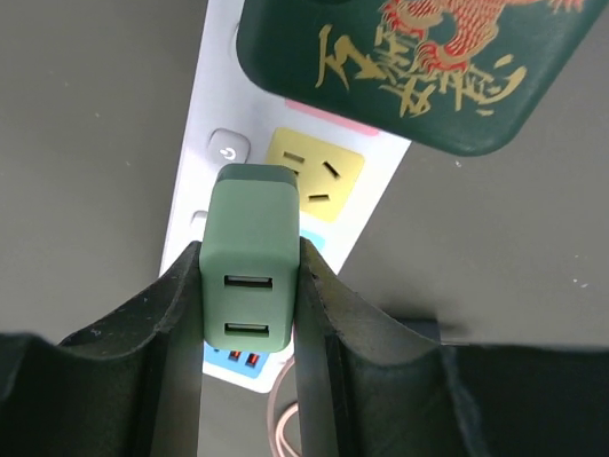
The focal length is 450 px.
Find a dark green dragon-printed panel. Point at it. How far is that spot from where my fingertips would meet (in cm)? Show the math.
Where the fingertips would meet: at (251, 246), depth ≈ 14.9 cm
Dark green dragon-printed panel: at (412, 10), depth ≈ 7.3 cm
Forward = object depth - fingertip depth = 7.3 - 14.9 = -7.6 cm
Right of the fingertips ≈ 2.8 cm
Down from the fingertips ≈ -4.9 cm
Distance = sqrt(forward^2 + right^2 + down^2) = sqrt((-7.6)^2 + 2.8^2 + (-4.9)^2) = 9.5 cm
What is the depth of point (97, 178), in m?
0.234
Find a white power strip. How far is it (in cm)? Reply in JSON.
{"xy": [197, 195], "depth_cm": 18.5}
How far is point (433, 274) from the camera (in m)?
0.220
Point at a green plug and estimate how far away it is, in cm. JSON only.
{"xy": [253, 251], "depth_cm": 11.7}
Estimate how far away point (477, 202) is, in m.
0.191
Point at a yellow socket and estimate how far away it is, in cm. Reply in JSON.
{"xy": [319, 174], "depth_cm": 16.6}
